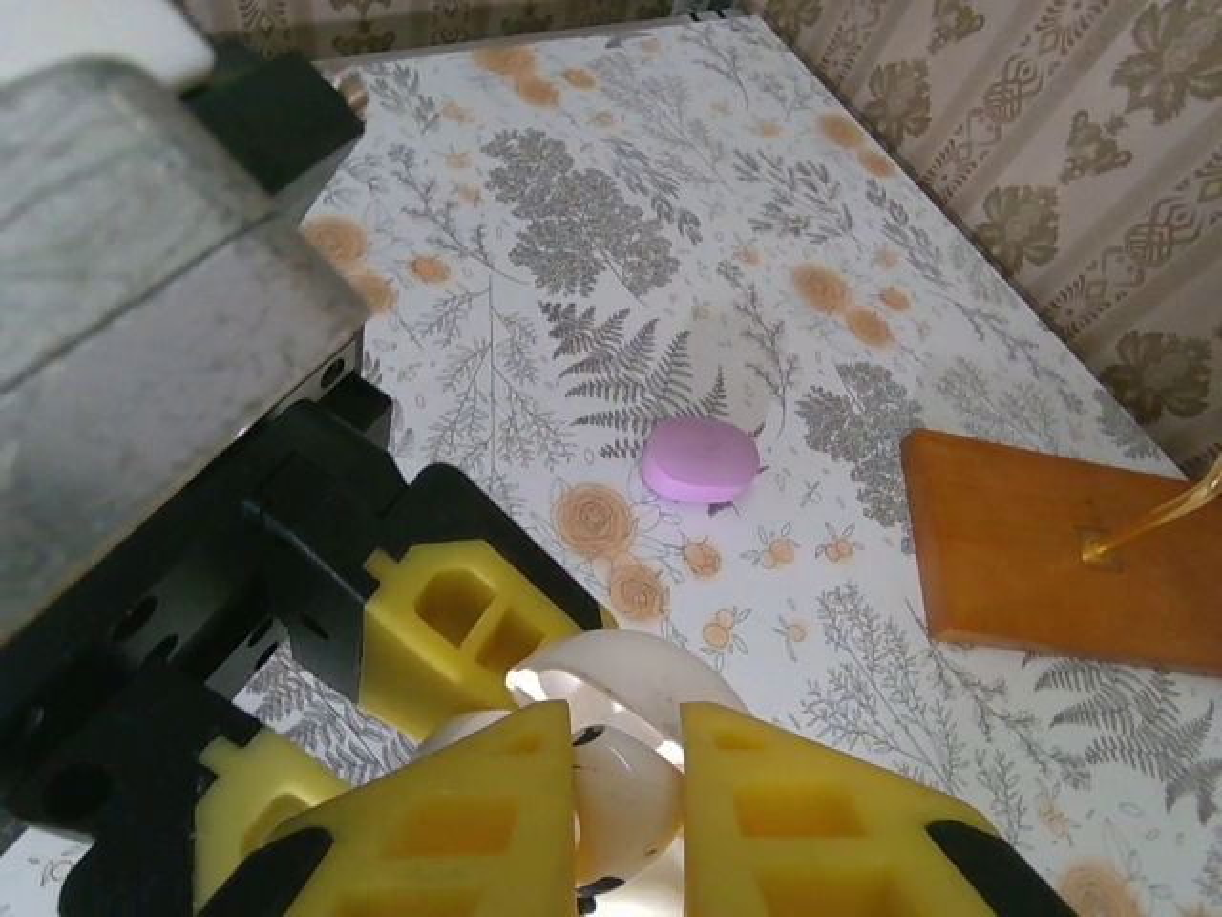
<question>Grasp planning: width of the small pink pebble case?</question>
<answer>6.0 centimetres</answer>
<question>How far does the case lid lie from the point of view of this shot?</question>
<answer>9.9 centimetres</answer>
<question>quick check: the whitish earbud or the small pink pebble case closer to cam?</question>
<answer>The whitish earbud</answer>
